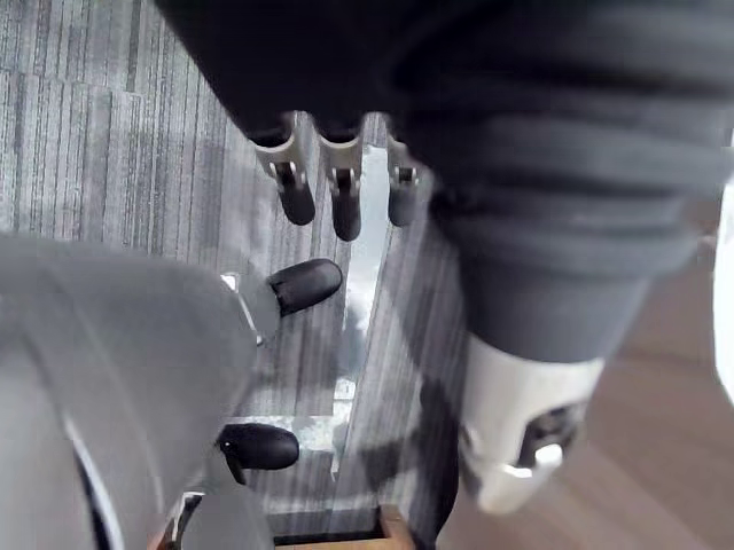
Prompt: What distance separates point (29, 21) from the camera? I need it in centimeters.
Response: 47.1

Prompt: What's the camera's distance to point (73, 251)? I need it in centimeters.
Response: 13.6

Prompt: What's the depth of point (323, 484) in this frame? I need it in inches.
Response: 24.8

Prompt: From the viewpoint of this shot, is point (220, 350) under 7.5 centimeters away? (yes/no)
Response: no

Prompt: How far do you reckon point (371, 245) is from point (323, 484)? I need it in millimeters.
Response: 439

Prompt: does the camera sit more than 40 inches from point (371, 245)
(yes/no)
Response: no

